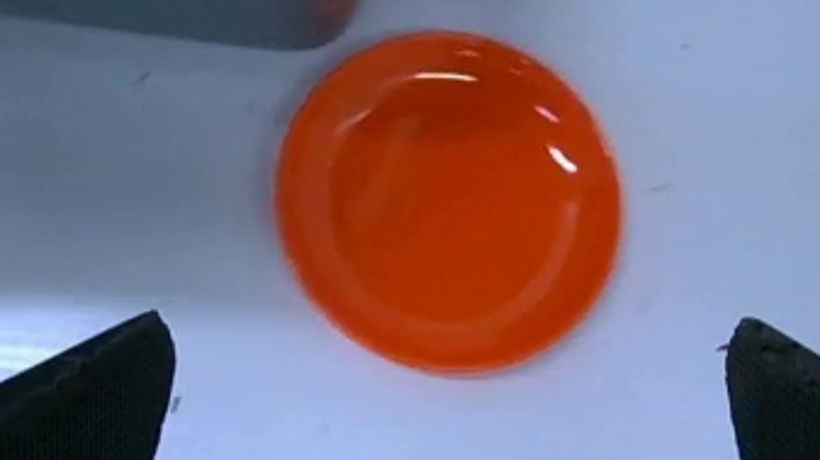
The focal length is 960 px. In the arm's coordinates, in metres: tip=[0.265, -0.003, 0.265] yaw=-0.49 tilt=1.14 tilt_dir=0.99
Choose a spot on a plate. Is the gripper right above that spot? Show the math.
Plate: at (451, 203)
Where the gripper would land: (351, 420)
Offset right in the image ≈ 0.040 m
Offset up in the image ≈ 0.094 m
Image right, in the arm's axes = (cos(yaw), sin(yaw)) = (cos(-0.49), sin(-0.49)) = (0.882, -0.471)
Image up, in the arm's axes = (-sin(yaw), cos(yaw)) = (0.471, 0.882)
Move = offset right · image right + offset up · image up = 0.040 · (0.882, -0.471) + 0.094 · (0.471, 0.882) = (0.080, 0.064) m
Target = tip + move = (0.265, -0.003) + (0.080, 0.064) = (0.345, 0.061) m
Length of the move = √(0.080² + 0.064²) = 0.102 m
Lined up (within 0.02 m)? 0.102 ≥ 0.02, so no
